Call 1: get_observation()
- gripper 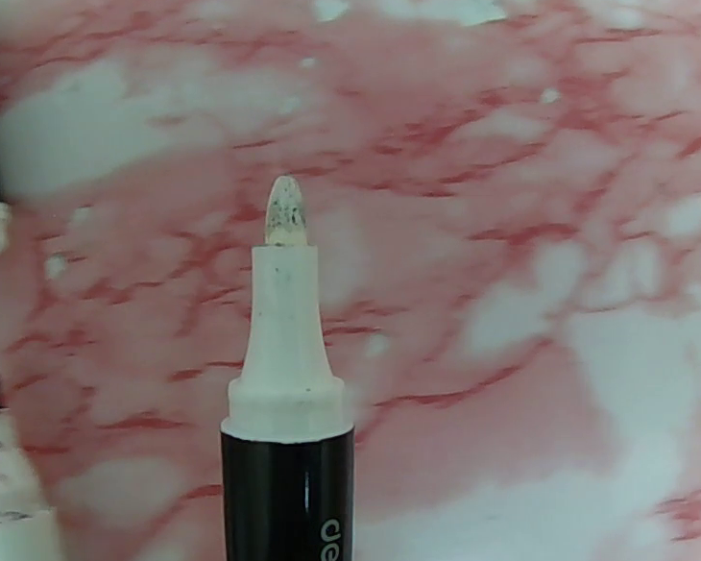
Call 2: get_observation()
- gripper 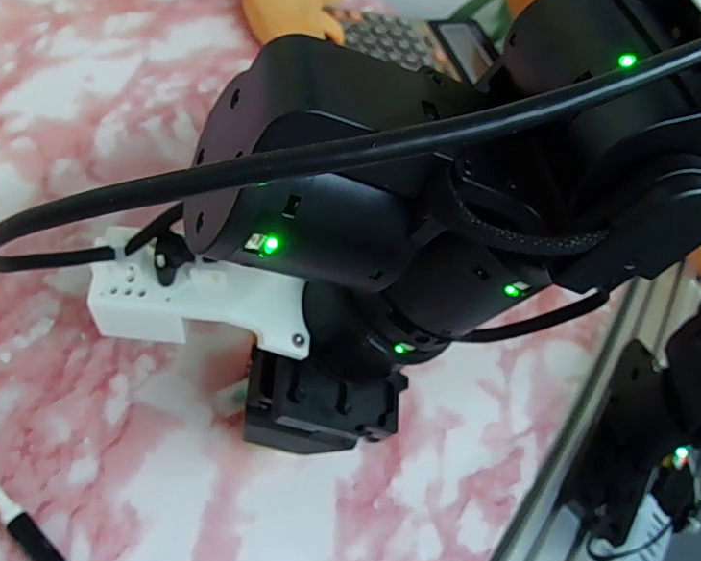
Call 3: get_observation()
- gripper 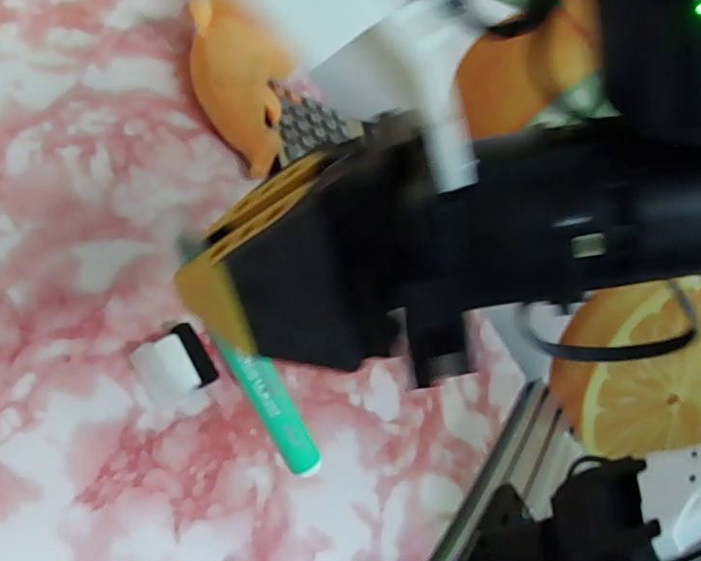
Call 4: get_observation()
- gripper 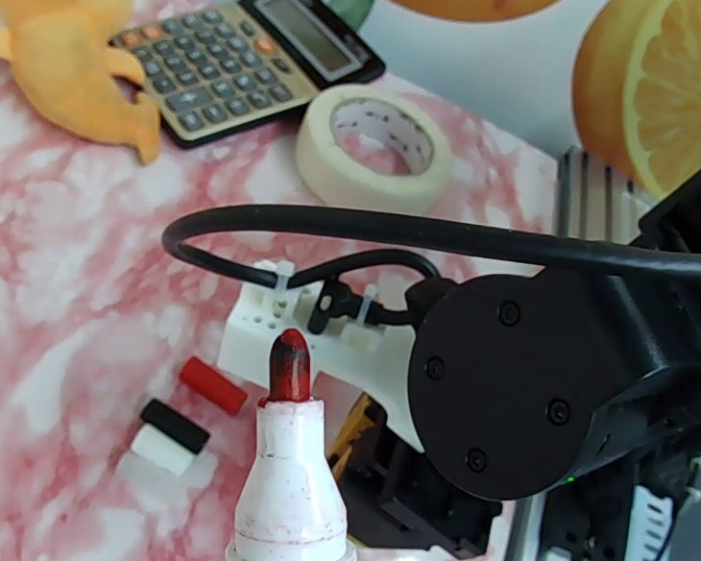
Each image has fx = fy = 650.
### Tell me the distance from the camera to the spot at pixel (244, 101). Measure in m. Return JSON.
{"answer_m": 0.466}

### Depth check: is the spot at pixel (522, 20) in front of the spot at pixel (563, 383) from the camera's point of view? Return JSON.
{"answer": false}

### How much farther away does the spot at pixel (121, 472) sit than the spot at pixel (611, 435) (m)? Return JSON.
{"answer_m": 0.159}

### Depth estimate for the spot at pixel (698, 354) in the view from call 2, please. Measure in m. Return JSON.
{"answer_m": 0.383}

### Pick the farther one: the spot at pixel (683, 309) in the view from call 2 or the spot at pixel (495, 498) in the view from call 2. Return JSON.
{"answer": "spot at pixel (683, 309) in the view from call 2"}

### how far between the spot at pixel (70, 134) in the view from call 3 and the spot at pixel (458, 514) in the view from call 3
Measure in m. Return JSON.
{"answer_m": 0.398}

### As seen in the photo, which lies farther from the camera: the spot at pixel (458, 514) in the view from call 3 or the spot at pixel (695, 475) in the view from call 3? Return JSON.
{"answer": "spot at pixel (458, 514) in the view from call 3"}

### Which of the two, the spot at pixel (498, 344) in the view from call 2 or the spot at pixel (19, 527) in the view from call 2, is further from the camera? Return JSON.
{"answer": "spot at pixel (498, 344) in the view from call 2"}

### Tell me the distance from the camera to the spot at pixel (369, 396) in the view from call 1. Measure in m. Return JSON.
{"answer_m": 0.111}

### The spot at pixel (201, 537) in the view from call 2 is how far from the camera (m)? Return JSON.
{"answer_m": 0.304}

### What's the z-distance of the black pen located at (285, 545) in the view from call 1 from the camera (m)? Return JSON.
{"answer_m": 0.063}

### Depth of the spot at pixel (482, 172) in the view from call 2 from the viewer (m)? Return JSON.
{"answer_m": 0.171}

